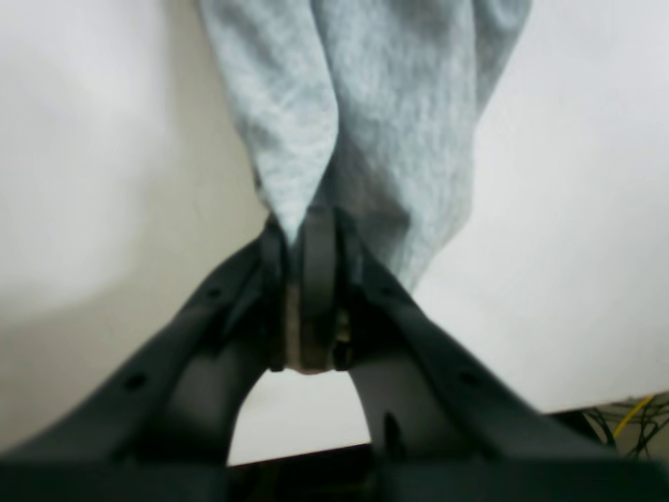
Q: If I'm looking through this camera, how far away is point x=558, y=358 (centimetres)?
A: Looks like 19.1 cm.
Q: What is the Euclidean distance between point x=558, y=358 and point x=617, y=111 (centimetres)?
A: ~11.4 cm
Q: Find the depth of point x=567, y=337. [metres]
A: 0.188 m.
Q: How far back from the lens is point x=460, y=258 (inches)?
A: I'd estimate 7.5 in.
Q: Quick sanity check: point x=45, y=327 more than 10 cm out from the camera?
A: Yes.
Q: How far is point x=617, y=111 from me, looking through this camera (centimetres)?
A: 16.5 cm from the camera.
